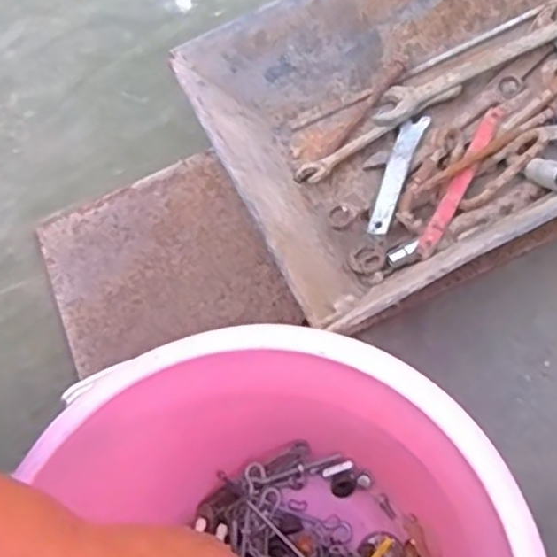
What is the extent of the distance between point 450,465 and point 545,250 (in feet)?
1.101

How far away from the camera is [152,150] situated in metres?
0.765

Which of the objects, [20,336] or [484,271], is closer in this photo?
[484,271]

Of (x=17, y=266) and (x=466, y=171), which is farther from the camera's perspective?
(x=17, y=266)

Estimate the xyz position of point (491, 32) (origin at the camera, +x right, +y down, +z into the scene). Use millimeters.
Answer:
(236, -273, 722)

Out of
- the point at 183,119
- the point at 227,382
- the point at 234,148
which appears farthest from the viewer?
the point at 183,119

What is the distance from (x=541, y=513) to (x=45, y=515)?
0.426 meters

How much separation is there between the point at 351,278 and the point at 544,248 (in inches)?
7.43

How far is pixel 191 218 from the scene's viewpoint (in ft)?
2.320

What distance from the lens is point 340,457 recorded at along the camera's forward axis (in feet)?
1.902

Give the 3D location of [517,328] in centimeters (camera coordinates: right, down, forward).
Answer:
(22.3, 4.6, 61.7)

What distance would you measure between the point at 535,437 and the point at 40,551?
0.450m

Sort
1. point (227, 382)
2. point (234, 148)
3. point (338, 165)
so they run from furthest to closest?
point (338, 165), point (234, 148), point (227, 382)

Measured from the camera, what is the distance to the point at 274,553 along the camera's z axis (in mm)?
550

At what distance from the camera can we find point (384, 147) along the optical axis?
0.688m

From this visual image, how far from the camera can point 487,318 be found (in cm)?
62.4

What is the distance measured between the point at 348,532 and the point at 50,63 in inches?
24.74

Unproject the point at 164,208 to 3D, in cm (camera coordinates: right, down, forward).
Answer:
(-12.0, -7.4, 71.8)

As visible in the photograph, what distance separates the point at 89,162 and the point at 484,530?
58.9 centimetres

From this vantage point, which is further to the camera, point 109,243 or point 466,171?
point 109,243

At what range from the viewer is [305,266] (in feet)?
1.873

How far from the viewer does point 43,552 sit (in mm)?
251

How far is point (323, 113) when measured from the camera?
72.2 centimetres
